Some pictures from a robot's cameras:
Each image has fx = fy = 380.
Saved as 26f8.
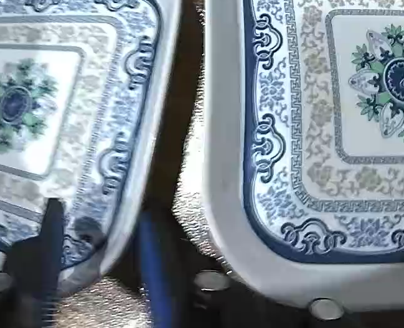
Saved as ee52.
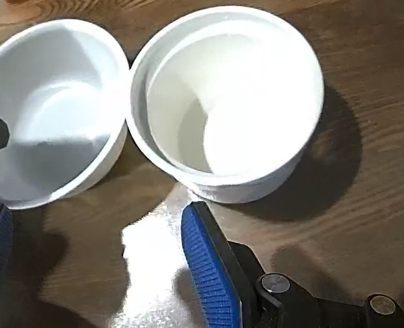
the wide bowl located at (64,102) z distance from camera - 0.231 m
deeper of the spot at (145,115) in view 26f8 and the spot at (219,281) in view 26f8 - the spot at (145,115) in view 26f8
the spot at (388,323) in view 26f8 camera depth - 0.109 m
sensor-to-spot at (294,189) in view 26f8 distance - 0.124 m
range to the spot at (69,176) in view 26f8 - 0.137 m
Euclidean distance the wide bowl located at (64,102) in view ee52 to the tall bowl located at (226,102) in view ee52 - 0.105 m
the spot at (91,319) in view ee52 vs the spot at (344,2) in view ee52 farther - the spot at (344,2) in view ee52
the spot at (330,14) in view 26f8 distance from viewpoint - 0.134 m
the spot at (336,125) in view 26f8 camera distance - 0.126 m
